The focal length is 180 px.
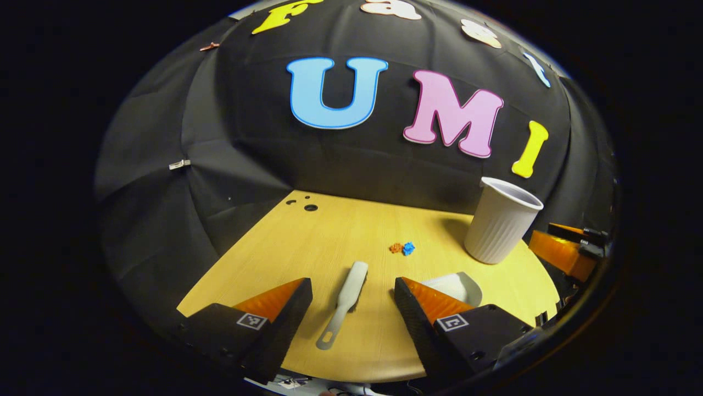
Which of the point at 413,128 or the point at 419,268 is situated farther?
the point at 413,128

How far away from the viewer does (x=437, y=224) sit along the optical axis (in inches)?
24.47

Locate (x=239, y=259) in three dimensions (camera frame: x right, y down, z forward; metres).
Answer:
(-0.290, 0.171, 0.368)

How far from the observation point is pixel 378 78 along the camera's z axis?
455 mm

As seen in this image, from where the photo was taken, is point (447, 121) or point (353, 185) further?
point (353, 185)

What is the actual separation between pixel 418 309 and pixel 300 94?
69.7 centimetres

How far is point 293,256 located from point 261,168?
48.0cm

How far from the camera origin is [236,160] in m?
0.603

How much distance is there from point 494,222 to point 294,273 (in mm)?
545

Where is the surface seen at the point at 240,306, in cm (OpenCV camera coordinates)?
(-7.6, 8.2, 8.2)

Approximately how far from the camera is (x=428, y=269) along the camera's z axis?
402 millimetres

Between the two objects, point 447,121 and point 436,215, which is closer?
point 447,121

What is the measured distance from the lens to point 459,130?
50.9 centimetres

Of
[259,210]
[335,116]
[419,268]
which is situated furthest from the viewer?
[259,210]

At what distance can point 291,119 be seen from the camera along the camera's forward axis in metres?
0.562

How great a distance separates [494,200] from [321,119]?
627 millimetres

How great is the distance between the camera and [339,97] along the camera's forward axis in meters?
0.503

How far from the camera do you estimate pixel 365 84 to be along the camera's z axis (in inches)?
18.48

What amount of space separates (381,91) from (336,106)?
0.168 meters

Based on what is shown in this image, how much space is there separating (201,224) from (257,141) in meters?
0.465

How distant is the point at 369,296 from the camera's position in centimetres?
32.4

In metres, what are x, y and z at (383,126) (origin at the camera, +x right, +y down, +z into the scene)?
(0.112, -0.298, 0.557)

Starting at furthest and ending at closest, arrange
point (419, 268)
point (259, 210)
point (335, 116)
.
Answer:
point (259, 210) > point (335, 116) > point (419, 268)
